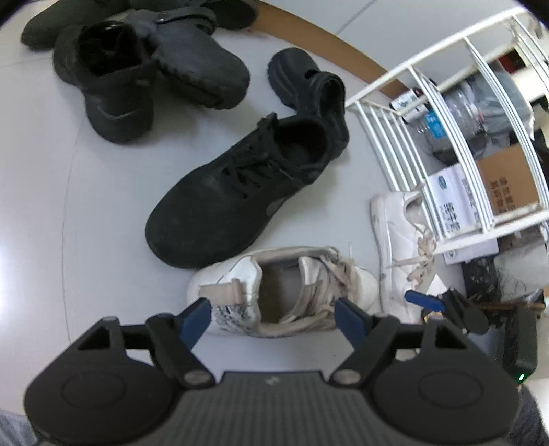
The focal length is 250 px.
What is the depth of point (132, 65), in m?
0.235
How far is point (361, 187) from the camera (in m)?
0.505
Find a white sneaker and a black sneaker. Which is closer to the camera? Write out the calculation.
White sneaker: at (250, 297), depth ≈ 20.0 cm
Black sneaker: at (220, 208), depth ≈ 26.4 cm
Depths: 20.0 < 26.4
Answer: white sneaker
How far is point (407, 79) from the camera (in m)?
0.650
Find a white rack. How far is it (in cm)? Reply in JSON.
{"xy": [395, 137], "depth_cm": 60.2}
